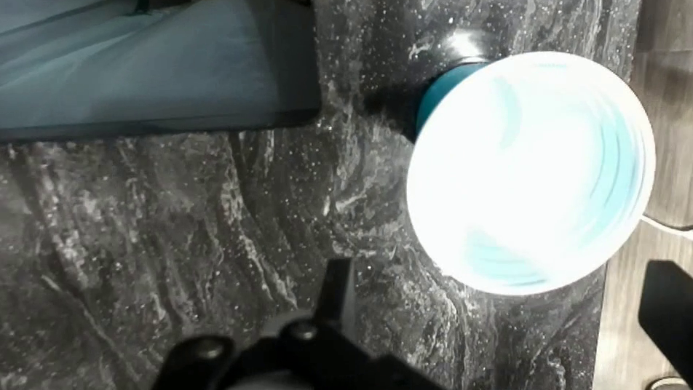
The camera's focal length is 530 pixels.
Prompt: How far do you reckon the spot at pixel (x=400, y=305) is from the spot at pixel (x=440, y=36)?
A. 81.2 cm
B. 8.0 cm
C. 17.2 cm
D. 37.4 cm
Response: C

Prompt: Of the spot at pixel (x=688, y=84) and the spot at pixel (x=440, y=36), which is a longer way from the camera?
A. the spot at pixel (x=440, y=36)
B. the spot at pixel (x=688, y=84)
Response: B

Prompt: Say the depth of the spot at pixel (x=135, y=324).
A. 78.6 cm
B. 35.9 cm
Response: B

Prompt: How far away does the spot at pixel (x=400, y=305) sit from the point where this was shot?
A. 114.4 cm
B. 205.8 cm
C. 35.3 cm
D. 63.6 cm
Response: C

